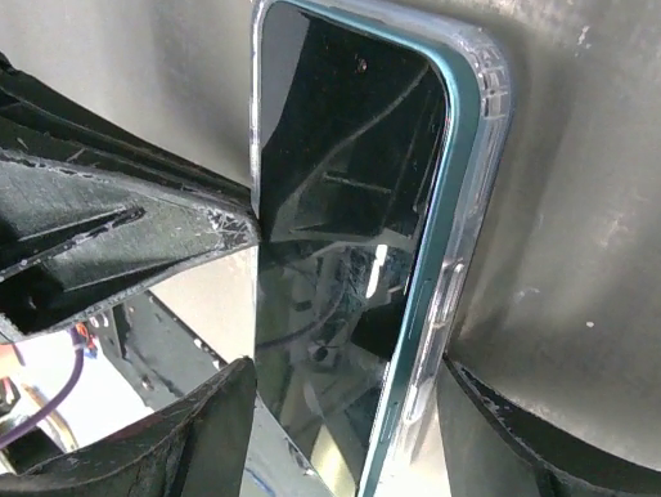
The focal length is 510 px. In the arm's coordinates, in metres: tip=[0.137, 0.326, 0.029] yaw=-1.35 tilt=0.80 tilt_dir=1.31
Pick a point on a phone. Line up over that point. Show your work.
Phone: pixel (381, 99)
Going straight down, the gripper lands at: (347, 368)
Offset right in the picture ~ 0.009 m
Offset up in the picture ~ 0.075 m
Picture right, in the arm's axes = (cos(yaw), sin(yaw)) = (cos(-1.35), sin(-1.35)) = (0.219, -0.976)
Picture up, in the arm's axes = (-sin(yaw), cos(yaw)) = (0.976, 0.219)
Move = offset right * picture right + offset up * picture up = 0.009 * (0.219, -0.976) + 0.075 * (0.976, 0.219) = (0.075, 0.008) m
New position = tip + move = (0.137, 0.326) + (0.075, 0.008) = (0.212, 0.334) m
Distance to move = sqrt(0.075**2 + 0.008**2) = 0.075 m
Lined up before moving (within 0.02 m)? 0.075 >= 0.02, so no
